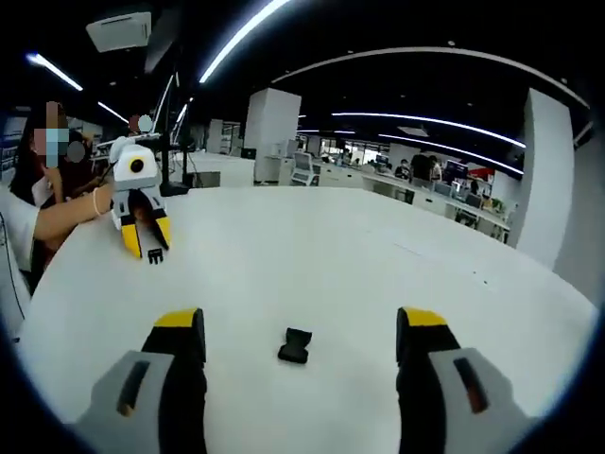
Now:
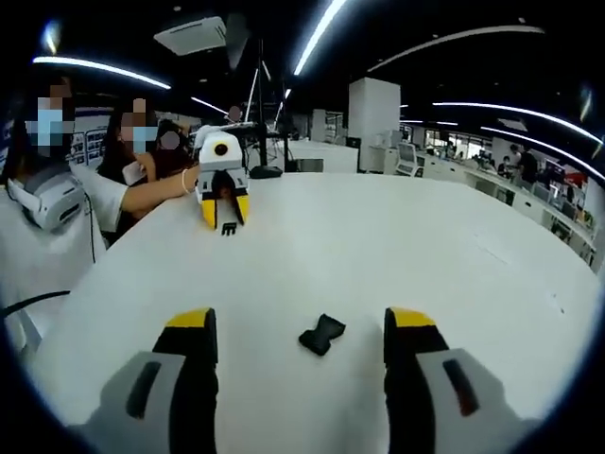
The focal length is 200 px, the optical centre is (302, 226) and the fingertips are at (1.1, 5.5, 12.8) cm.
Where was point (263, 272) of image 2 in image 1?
[207, 300]
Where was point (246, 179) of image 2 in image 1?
[161, 198]
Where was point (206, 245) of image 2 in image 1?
[135, 275]
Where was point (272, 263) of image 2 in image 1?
[213, 289]
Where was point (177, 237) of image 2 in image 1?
[102, 269]
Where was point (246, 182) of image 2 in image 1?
[162, 201]
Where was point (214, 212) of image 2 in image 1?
[136, 238]
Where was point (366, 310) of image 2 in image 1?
[322, 320]
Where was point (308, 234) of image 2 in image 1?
[237, 254]
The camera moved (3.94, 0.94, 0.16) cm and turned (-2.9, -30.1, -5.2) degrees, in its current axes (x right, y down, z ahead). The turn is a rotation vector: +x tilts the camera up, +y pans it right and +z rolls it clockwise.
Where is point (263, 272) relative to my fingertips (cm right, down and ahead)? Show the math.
Match in image 1: (207, 300)
Lens distortion: too large to triangulate
Estimated depth ≈ 18.7 cm
Right of the camera ≈ -3.8 cm
Down from the camera ≈ 4.5 cm
Offset = (right, down, depth) - fingertips = (-3.8, 4.5, 18.7) - (1.1, 5.5, 12.8) = (-4.9, -1.0, 5.9) cm
If I closed now, would that point be between the fingertips? no
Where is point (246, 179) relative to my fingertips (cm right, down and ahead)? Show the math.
Match in image 1: (161, 198)
Lens distortion: too large to triangulate
Estimated depth ≈ 32.9 cm
Right of the camera ≈ -9.7 cm
Down from the camera ≈ -8.1 cm
Offset = (right, down, depth) - fingertips = (-9.7, -8.1, 32.9) - (1.1, 5.5, 12.8) = (-10.8, -13.6, 20.1) cm
If I closed now, would that point be between the fingertips? no
